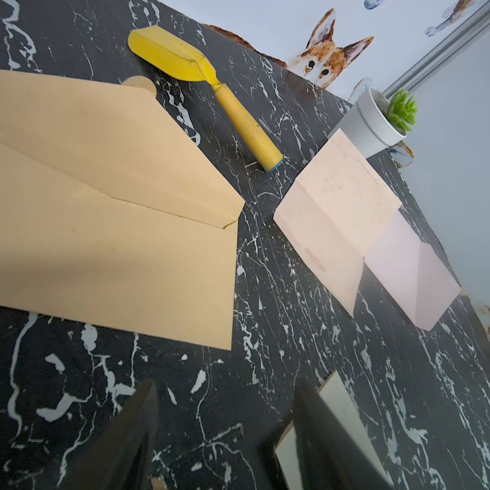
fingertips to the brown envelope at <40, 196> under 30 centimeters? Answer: yep
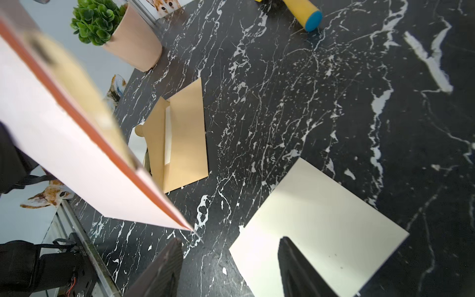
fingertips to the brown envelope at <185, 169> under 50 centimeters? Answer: yep
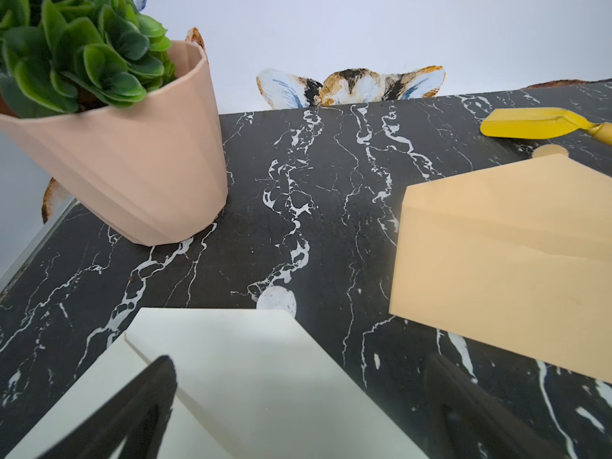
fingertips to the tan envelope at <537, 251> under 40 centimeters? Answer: yep
